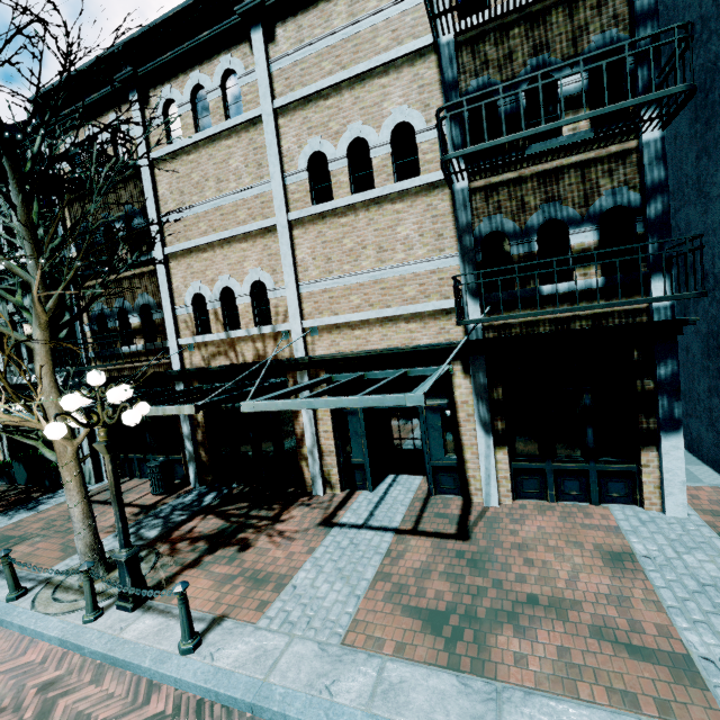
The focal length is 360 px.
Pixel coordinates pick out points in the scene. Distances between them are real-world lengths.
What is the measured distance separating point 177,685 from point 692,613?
618 centimetres

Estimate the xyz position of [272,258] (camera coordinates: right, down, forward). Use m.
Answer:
(-2.11, -2.47, 8.73)

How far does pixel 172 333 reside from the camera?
998 centimetres

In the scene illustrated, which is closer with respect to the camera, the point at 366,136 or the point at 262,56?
the point at 366,136

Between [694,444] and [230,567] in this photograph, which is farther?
[694,444]

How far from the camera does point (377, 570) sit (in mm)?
5773

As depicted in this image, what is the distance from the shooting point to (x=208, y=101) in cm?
890

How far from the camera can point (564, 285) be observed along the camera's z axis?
6.48m

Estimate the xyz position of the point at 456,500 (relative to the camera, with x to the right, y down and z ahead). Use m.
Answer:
(2.07, 3.02, 7.75)

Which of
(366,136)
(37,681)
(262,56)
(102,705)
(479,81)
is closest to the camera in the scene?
(102,705)

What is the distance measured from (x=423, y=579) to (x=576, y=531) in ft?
9.39

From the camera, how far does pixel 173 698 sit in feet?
13.7

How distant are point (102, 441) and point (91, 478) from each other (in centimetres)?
823

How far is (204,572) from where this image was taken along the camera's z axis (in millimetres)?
6297

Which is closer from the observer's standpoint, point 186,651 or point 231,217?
point 186,651

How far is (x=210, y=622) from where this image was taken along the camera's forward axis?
5.06 metres

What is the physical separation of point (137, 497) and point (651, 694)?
11220mm

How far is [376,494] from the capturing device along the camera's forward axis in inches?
332

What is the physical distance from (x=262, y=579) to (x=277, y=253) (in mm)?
6772

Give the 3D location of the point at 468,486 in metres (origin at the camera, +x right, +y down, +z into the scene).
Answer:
(2.29, 2.67, 7.61)

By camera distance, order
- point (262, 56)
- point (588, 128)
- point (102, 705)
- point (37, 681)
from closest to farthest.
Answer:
point (102, 705) → point (37, 681) → point (588, 128) → point (262, 56)

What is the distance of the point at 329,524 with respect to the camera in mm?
7375

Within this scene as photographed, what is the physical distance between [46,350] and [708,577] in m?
10.5
